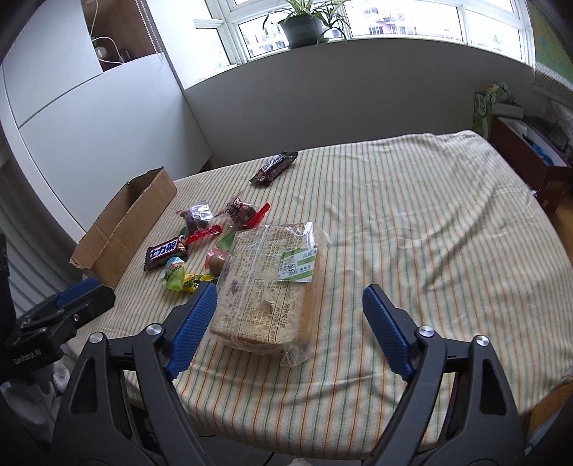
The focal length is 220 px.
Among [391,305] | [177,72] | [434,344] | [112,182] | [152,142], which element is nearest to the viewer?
[434,344]

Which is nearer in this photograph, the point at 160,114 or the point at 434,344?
the point at 434,344

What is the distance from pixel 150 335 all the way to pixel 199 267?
203 mm

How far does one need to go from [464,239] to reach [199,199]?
40.2 centimetres

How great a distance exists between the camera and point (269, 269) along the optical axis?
0.574 ft

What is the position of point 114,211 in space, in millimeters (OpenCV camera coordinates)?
(-415, -35, 407)

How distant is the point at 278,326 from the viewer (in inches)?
5.78

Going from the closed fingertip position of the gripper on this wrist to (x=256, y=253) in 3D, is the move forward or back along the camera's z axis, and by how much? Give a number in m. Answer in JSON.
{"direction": "forward", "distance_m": 0.060}

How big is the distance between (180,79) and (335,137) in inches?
25.86

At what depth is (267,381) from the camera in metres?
0.14

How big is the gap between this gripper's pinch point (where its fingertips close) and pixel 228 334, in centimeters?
6.7

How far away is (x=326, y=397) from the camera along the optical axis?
0.409ft

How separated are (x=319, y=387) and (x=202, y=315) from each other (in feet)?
0.35

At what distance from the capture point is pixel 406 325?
0.241 feet

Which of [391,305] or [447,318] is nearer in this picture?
[391,305]

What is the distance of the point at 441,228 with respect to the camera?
0.628ft

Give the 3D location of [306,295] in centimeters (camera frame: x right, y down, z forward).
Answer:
(1.3, 5.2, 15.8)

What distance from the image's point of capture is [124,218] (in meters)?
0.30

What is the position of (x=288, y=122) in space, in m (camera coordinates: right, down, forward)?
(0.002, -0.379, 0.747)

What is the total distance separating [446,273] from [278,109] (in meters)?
0.74

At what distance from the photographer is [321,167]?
33.1cm

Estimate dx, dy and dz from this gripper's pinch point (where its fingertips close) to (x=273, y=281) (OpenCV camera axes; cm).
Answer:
(-1.2, 0.7, 3.9)

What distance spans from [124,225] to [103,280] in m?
0.10

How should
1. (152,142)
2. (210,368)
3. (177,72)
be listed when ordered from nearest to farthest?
(210,368), (152,142), (177,72)

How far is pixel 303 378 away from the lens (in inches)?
5.52

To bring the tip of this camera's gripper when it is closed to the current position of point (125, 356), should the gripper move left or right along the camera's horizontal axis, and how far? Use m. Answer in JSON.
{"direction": "left", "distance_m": 0.058}

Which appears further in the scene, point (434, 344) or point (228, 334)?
point (228, 334)
